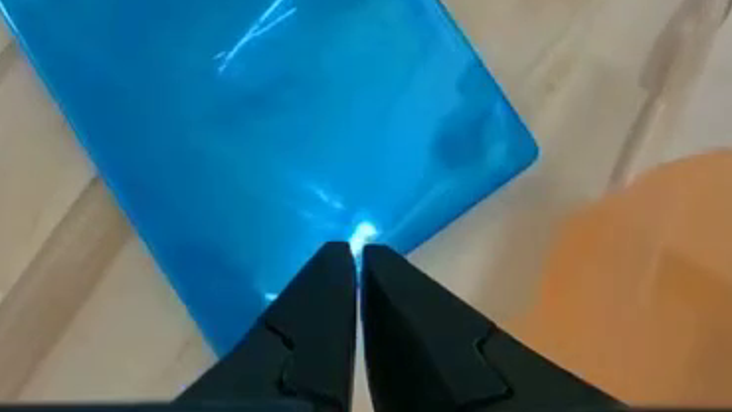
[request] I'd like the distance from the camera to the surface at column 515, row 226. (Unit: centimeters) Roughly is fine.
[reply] It's about 25 cm away.
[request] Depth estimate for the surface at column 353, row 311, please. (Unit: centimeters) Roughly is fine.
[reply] That's 8 cm.
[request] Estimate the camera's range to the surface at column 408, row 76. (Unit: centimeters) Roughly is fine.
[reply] Looks like 23 cm.
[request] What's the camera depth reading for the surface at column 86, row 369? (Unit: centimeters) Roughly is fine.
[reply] 20 cm.
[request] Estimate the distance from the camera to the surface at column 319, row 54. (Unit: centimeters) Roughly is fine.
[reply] The surface at column 319, row 54 sits about 22 cm away.
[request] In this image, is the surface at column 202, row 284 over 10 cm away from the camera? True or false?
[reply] true
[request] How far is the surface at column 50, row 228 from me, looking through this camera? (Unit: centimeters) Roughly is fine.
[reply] 20 cm or so.
